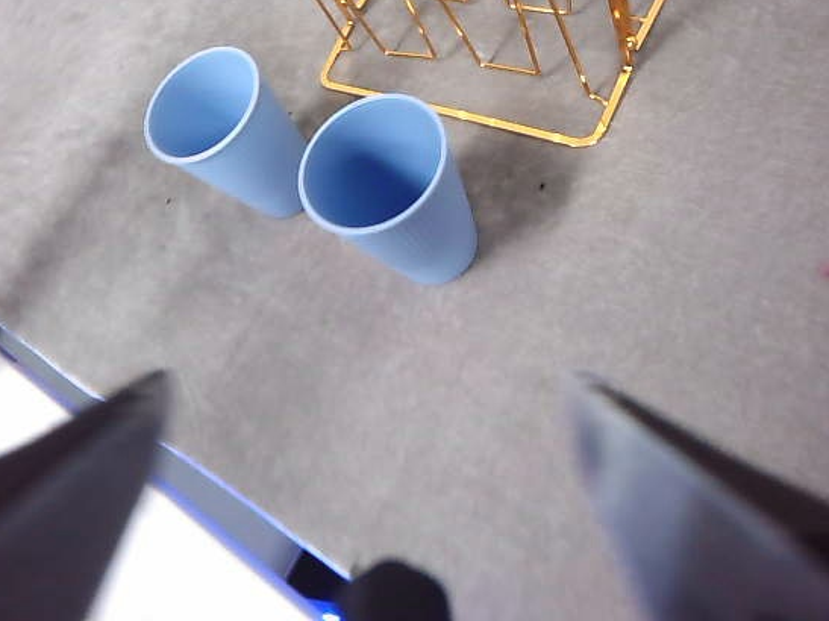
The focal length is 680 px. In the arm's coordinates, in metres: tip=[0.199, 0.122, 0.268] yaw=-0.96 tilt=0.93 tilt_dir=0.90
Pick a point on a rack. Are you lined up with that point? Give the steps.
Rack: at (493, 31)
Spot straight below the gripper: (564, 540)
Offset right in the image: about -0.006 m
Offset up in the image: about 0.339 m
Image right, in the arm's axes = (cos(yaw), sin(yaw)) = (cos(-0.96), sin(-0.96)) = (0.574, -0.819)
Image up, in the arm's axes = (-sin(yaw), cos(yaw)) = (0.819, 0.574)
Move = offset right * image right + offset up * image up = -0.006 * (0.574, -0.819) + 0.339 * (0.819, 0.574) = (0.274, 0.200) m
New position = tip + move = (0.199, 0.122) + (0.274, 0.200) = (0.473, 0.322) m
Distance to move = sqrt(0.274^2 + 0.200^2) = 0.339 m
Lined up (within 0.02 m)? 0.339 >= 0.02, so no
